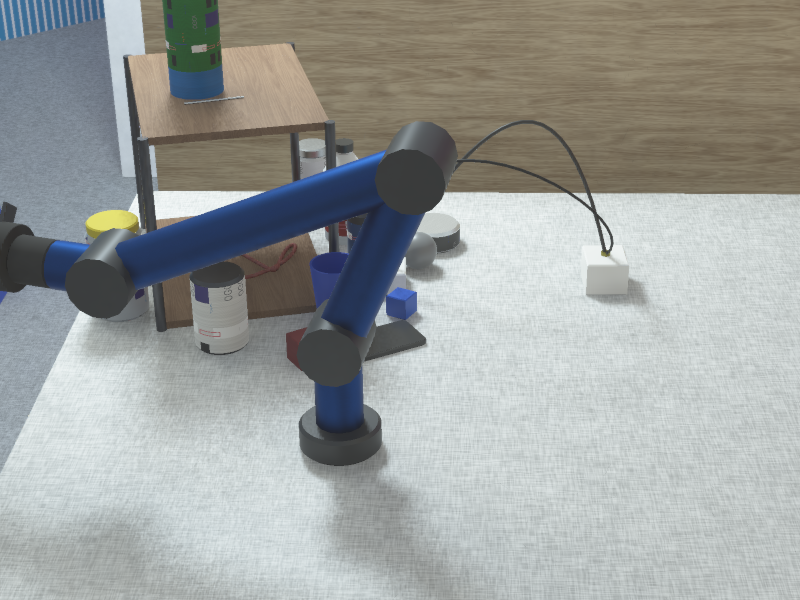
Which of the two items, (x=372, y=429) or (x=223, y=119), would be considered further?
(x=223, y=119)

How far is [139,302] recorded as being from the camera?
6.701 feet

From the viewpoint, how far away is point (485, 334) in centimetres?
200.5

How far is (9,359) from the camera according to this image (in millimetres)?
3332

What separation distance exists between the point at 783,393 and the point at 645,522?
0.349 m

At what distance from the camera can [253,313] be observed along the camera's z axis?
2.047m

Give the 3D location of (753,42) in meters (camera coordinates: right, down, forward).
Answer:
(0.615, -0.448, 2.508)

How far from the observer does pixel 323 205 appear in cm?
157.6

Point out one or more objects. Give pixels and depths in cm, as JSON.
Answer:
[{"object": "ball", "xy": [421, 251], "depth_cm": 215.0}]

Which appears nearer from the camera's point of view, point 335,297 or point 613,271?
point 335,297

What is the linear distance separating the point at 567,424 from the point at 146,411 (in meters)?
0.534

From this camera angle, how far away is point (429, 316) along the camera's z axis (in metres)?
2.053

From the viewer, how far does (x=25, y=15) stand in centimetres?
547.5

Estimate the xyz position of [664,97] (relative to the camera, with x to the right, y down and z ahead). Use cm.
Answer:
(47.0, -36.0, 256.1)

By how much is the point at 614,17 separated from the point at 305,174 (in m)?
0.613

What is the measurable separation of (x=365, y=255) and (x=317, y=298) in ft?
1.310

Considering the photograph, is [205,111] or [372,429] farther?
[205,111]

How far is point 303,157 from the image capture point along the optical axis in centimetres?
235.4
